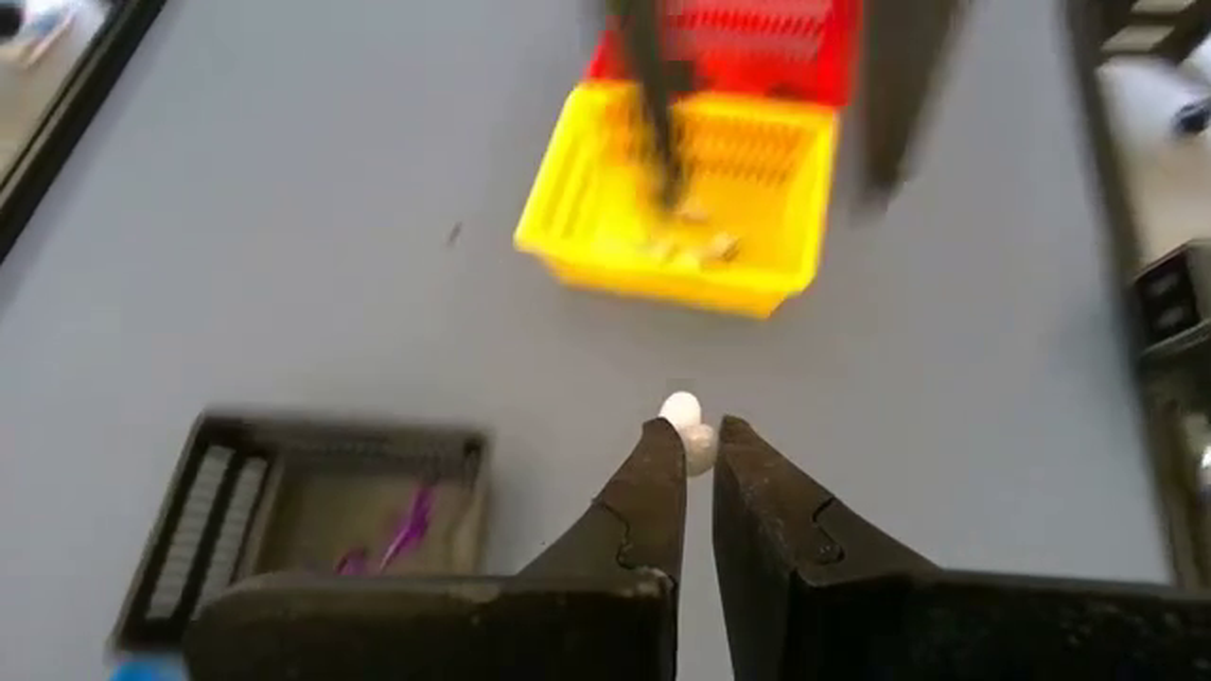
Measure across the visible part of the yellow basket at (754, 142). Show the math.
True size ≈ 15.4 cm
Opposite edges: (538, 173), (824, 216)
Apparent size = sqrt((824 - 538)^2 + (216 - 173)^2) = 289 px
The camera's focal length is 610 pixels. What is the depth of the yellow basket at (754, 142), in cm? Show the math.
Depth = focal length * true size / apparent size = 610 * 15.4 / 289 = 32.5 cm
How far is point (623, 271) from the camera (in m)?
0.324
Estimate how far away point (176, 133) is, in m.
0.460
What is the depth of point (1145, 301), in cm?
31.0
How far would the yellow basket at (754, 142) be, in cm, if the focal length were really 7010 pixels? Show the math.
Depth = focal length * true size / apparent size = 7010 * 15.4 / 289 = 373.5 cm
